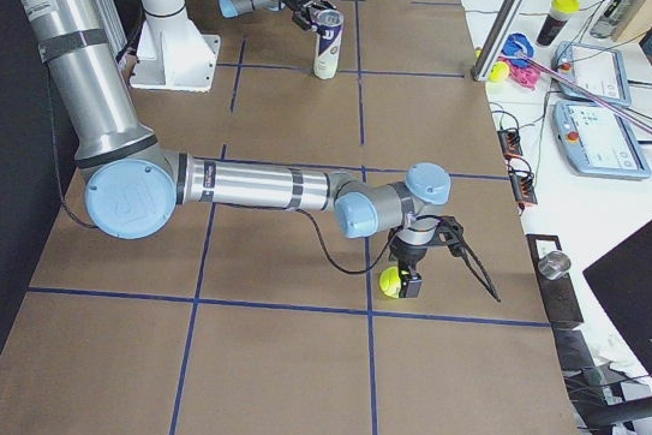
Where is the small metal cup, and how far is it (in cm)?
(555, 264), 108.3 cm
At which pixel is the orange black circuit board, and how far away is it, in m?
(509, 138), 1.381 m
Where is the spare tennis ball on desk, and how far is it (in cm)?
(498, 71), 154.5 cm
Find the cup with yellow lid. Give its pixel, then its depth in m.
(562, 6), 1.562 m
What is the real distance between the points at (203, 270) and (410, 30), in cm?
112.0
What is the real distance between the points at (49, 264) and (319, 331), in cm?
66.2
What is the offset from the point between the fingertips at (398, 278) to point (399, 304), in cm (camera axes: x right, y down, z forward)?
1.2, 6.8, 3.5
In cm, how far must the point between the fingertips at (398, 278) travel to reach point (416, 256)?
14.0
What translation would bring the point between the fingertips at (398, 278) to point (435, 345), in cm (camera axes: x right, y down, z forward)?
7.6, 14.2, -1.7
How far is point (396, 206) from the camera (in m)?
0.74
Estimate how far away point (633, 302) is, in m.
0.88
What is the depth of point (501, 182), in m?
1.21
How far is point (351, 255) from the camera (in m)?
1.09
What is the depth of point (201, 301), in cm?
102.1
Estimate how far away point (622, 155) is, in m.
1.37
